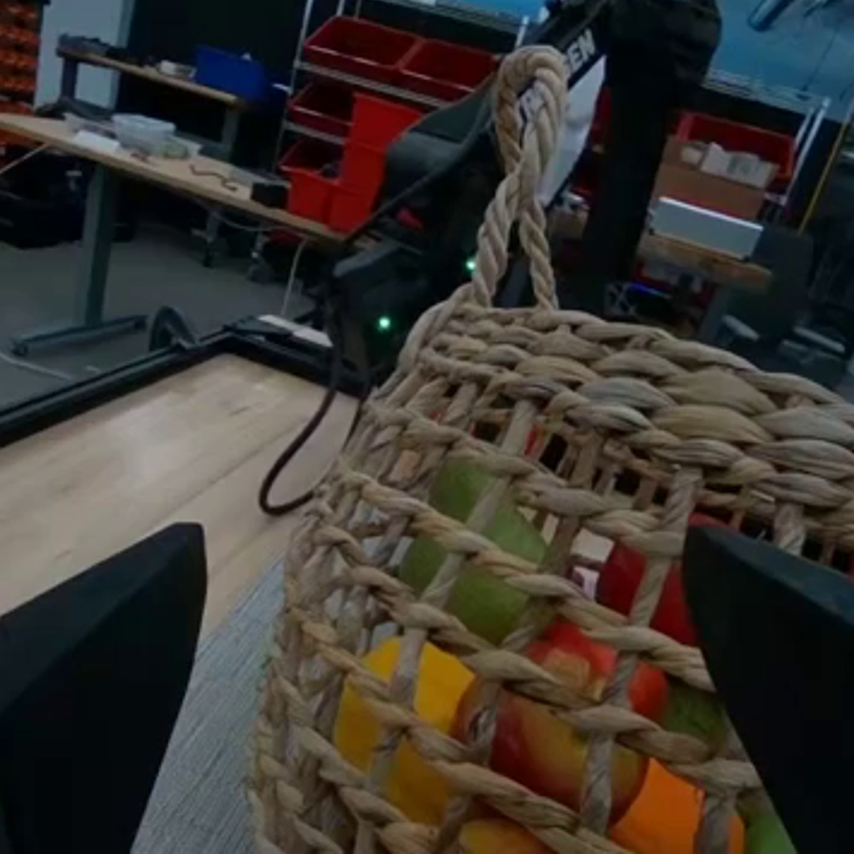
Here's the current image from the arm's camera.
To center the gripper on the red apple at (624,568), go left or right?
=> Right.
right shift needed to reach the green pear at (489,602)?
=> Yes.
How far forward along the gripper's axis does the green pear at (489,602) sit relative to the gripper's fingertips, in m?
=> 0.065 meters.
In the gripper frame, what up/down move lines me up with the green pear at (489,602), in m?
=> 0.048 meters down.
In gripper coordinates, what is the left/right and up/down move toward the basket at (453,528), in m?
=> 0.006 meters right, 0.036 meters down.
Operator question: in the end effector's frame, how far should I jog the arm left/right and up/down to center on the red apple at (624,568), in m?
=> 0.045 meters right, 0.037 meters down.
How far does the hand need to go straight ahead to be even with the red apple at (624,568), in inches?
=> 2.5 inches.
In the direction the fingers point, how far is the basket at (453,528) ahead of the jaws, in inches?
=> 3.2 inches.
